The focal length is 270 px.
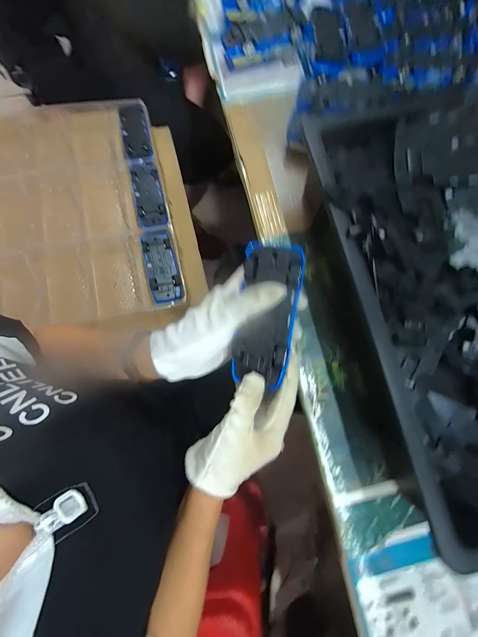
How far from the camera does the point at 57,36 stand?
55.5cm

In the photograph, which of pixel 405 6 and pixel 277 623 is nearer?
pixel 405 6

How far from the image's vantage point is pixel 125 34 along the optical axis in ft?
1.968

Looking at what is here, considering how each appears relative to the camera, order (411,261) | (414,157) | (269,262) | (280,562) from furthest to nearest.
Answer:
(280,562) → (414,157) → (411,261) → (269,262)

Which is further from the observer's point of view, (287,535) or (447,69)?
(287,535)

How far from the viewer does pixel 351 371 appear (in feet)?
1.093

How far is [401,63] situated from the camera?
39.4 centimetres

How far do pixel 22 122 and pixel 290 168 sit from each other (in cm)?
57.4

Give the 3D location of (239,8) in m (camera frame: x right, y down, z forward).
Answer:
(0.001, -0.490, 0.420)

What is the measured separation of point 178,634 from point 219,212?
44.01 inches

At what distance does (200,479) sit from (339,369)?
0.672 ft

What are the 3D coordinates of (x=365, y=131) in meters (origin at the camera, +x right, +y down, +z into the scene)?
(0.142, -0.210, 0.299)

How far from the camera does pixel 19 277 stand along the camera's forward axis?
48.0 centimetres

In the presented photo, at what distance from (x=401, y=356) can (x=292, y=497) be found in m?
1.108

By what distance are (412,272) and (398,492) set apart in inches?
9.89

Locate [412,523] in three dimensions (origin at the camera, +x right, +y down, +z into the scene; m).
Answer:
(0.196, 0.232, 0.300)

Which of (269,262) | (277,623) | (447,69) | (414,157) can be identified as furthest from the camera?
(277,623)

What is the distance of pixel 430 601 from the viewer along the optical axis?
28.6cm

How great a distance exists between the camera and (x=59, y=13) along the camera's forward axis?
54.6cm

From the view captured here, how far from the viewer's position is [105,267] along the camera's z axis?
1.658 feet

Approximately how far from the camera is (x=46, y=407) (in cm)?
21.7

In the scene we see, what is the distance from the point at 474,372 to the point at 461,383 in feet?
0.063

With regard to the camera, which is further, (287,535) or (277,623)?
(287,535)
